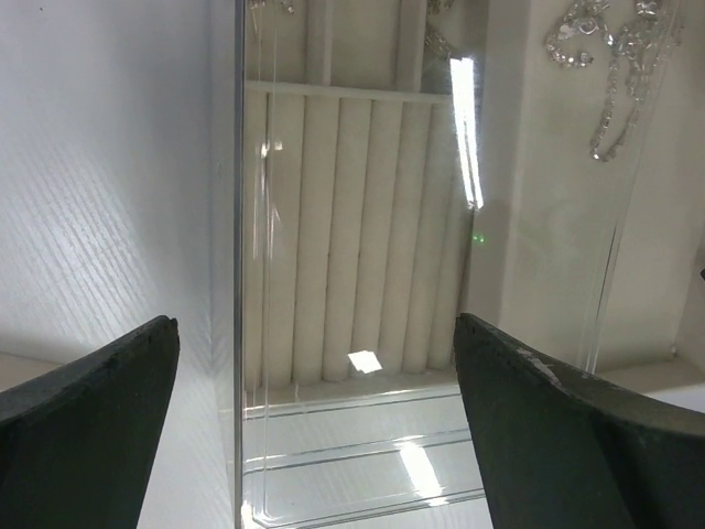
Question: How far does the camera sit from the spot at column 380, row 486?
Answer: 12.0 in.

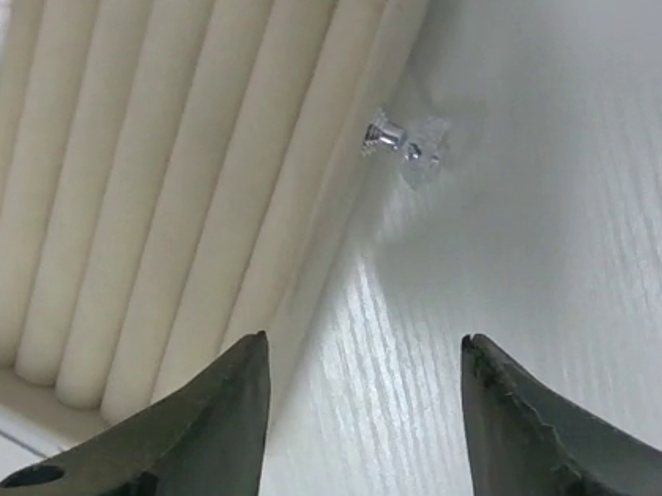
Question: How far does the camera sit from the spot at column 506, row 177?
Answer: 6.8 in.

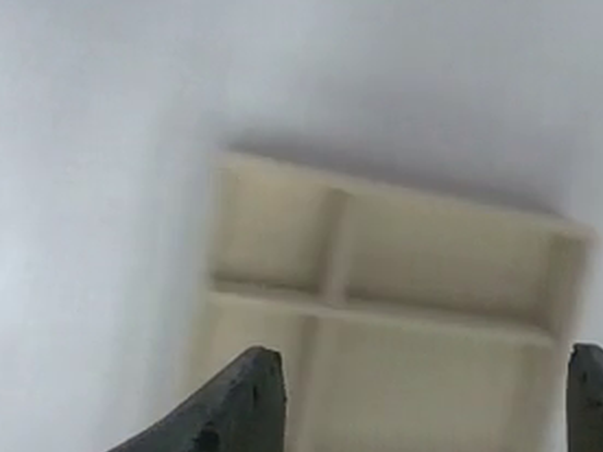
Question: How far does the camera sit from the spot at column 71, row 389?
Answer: 13.2 in.

